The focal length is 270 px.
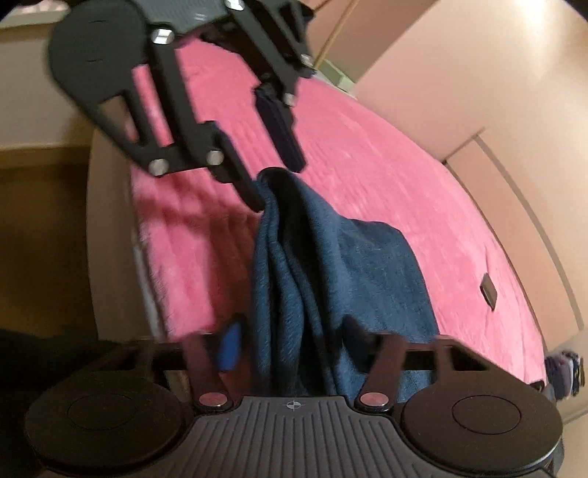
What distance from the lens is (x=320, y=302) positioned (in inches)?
5.68

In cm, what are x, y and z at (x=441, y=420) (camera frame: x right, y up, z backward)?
(3.3, -3.5, -4.6)

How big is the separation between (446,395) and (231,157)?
0.526ft

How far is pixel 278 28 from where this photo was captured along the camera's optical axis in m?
0.16

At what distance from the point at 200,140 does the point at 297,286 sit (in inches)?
3.95

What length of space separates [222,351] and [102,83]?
0.14 m

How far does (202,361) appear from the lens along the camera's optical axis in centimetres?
8.0

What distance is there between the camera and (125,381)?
0.06 meters

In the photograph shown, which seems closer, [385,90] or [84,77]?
[84,77]

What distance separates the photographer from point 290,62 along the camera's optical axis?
19.0cm

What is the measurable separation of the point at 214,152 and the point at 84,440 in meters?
0.15

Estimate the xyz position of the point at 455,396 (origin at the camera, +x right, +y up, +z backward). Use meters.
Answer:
(0.041, -0.034, -0.053)

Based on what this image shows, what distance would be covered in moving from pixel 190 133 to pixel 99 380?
5.22 inches

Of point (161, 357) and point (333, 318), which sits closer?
point (161, 357)

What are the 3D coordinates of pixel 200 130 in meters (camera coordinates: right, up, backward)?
(-0.050, 0.074, -0.142)

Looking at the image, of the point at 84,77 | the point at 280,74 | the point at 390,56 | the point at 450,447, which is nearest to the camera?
the point at 450,447

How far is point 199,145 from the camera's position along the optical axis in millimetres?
145

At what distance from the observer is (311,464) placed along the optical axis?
39 mm

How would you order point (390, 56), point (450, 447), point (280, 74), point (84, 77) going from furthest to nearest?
point (390, 56) > point (280, 74) > point (84, 77) > point (450, 447)

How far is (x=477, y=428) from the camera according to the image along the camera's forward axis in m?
0.04

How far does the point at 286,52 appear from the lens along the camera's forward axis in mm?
180

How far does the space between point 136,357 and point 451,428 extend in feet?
0.29

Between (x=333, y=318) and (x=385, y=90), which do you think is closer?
(x=333, y=318)
